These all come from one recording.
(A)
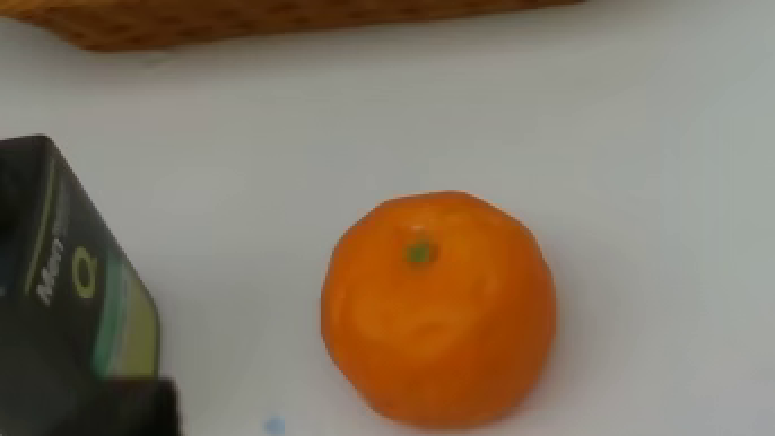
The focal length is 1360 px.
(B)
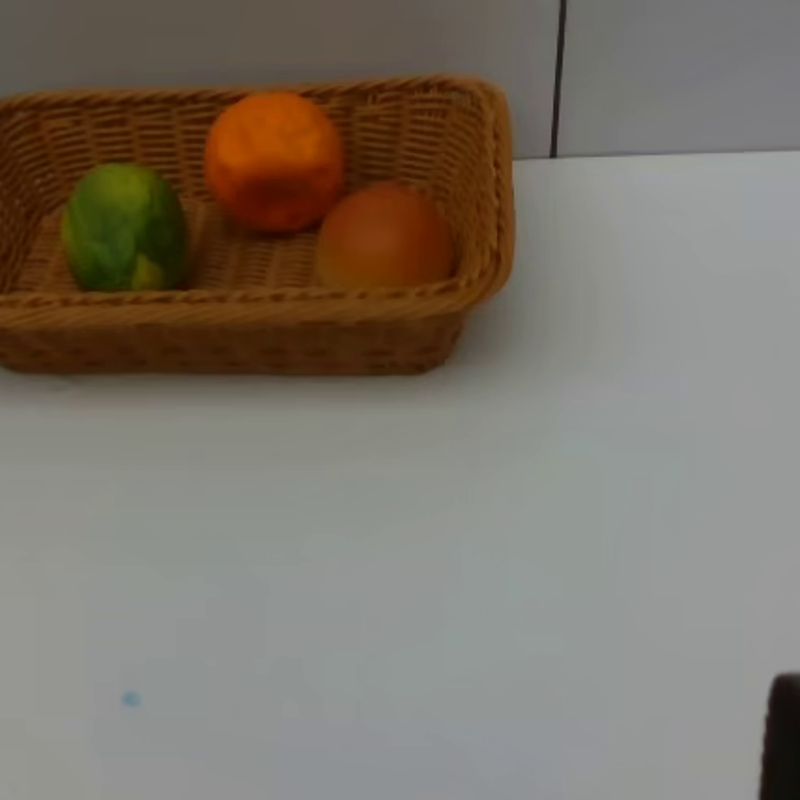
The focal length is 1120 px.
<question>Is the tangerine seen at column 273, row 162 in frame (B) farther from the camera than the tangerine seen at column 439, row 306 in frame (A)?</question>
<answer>Yes</answer>
